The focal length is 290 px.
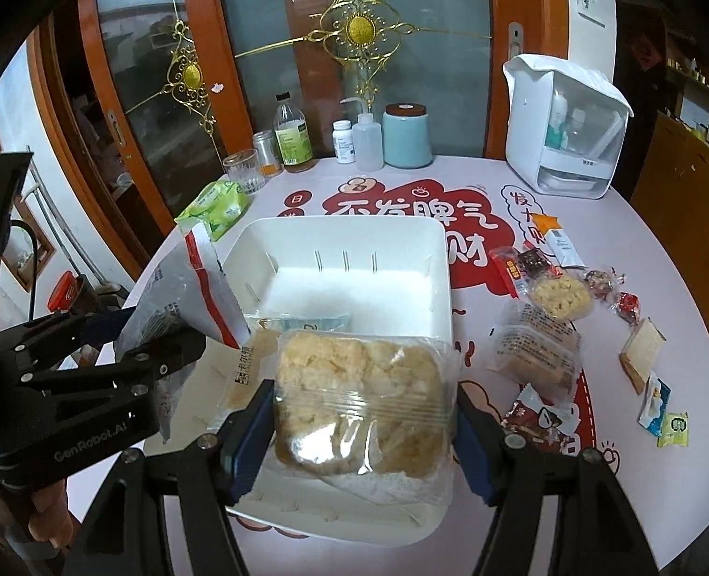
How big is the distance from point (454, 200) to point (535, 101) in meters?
0.274

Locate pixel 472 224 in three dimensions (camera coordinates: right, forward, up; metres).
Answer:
(0.196, 0.443, 0.108)

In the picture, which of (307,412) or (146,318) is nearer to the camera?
(307,412)

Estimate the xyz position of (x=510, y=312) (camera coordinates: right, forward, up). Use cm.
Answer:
(18.2, 30.0, -2.6)

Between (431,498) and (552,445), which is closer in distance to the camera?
(431,498)

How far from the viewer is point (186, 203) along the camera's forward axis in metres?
0.872

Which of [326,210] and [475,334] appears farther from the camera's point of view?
[326,210]

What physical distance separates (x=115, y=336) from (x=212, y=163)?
808 mm

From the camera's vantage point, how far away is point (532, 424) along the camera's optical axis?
218 mm

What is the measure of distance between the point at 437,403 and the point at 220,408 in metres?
0.270

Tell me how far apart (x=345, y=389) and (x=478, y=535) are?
22.9 centimetres

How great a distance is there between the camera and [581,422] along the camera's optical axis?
0.215m

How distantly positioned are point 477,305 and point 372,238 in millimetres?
156

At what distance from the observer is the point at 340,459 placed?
0.280 ft

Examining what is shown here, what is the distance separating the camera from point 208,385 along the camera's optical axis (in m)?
0.265

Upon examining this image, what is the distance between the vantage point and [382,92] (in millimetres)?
573

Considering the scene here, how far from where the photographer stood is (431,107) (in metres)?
0.589

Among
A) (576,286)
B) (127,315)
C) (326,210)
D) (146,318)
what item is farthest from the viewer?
(326,210)

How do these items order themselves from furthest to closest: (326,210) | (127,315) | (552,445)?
(326,210), (552,445), (127,315)

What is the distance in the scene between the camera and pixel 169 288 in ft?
0.417

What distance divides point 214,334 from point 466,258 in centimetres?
35.7

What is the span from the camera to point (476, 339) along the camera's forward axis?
0.305m

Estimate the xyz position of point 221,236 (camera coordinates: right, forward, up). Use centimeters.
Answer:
(-25.5, 50.4, 10.1)
